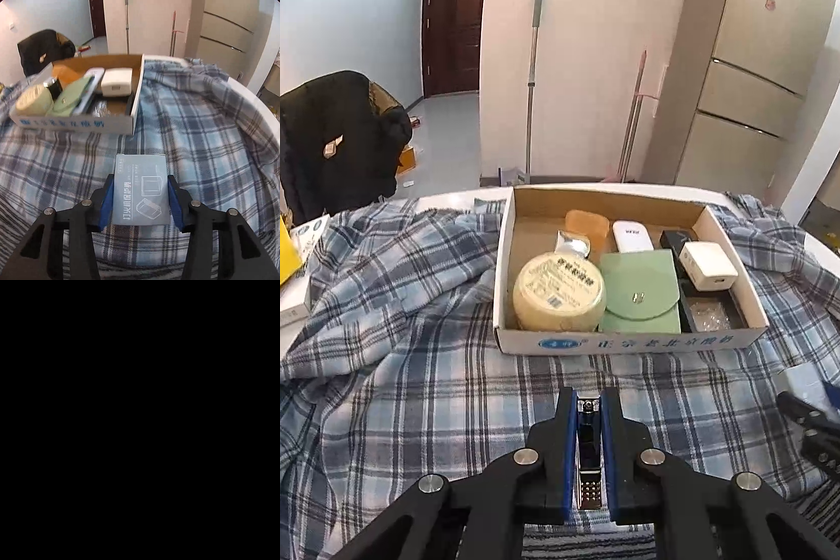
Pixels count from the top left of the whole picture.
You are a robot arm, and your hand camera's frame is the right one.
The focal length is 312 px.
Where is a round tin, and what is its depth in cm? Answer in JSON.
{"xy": [559, 291], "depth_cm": 22.8}
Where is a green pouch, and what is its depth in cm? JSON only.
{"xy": [642, 293], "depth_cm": 27.2}
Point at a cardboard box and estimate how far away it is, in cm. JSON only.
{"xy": [629, 340], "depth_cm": 23.7}
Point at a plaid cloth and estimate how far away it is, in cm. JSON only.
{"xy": [396, 394], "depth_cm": 21.1}
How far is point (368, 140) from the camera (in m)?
0.88
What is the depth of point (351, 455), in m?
0.17
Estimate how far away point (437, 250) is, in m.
0.28
